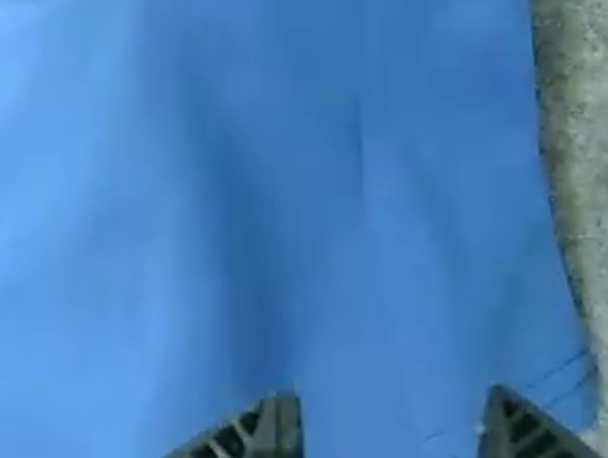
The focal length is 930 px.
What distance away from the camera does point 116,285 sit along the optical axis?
0.21m

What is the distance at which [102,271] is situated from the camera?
0.685 ft

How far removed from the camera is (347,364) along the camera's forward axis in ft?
0.76

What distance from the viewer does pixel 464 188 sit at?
0.25m

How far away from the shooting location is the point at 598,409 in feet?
0.85

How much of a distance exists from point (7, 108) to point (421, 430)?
12.4 cm

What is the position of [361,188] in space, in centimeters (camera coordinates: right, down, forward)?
(1.5, -1.0, 23.7)

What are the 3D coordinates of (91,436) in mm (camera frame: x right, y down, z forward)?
(-47, 46, 209)

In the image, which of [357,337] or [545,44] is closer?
[357,337]

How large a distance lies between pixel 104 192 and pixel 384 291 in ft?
0.24

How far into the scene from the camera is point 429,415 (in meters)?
0.23

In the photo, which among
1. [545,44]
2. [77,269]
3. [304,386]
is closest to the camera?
[77,269]

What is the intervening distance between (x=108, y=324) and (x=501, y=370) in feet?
0.33

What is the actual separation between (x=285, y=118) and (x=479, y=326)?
0.244ft

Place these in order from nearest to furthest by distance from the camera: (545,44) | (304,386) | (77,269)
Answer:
(77,269)
(304,386)
(545,44)

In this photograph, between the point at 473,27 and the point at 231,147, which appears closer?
the point at 231,147

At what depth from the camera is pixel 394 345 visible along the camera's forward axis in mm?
235

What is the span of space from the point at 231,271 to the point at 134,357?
0.096 feet

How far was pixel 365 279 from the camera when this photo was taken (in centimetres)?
23.6

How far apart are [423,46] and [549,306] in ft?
0.26

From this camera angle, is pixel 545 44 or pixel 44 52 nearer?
pixel 44 52

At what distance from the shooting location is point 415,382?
234 millimetres

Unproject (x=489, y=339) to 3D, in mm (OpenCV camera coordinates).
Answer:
(49, 29, 242)
